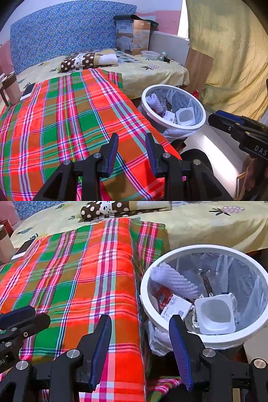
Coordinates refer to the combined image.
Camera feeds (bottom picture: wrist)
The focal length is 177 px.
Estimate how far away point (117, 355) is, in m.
0.21
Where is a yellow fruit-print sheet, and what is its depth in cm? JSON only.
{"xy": [242, 221], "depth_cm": 64.4}
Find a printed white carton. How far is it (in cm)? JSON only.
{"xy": [175, 306], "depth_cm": 27.8}
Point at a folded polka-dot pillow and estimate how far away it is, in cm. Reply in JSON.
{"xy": [125, 201], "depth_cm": 83.4}
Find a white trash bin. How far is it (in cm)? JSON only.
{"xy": [208, 338], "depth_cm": 20.5}
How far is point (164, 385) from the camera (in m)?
0.24
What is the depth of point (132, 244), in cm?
49.4
